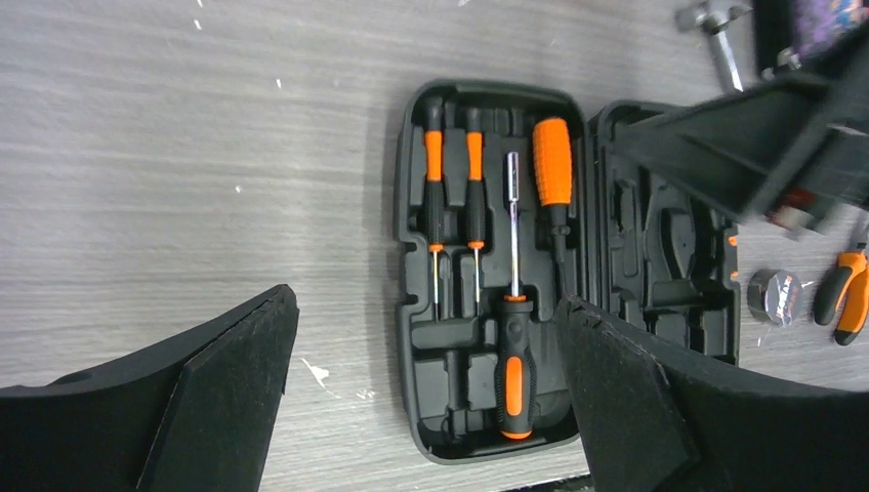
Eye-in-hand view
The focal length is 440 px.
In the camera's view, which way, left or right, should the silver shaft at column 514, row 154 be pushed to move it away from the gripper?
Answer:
right
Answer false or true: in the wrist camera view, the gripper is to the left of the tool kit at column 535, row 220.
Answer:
true
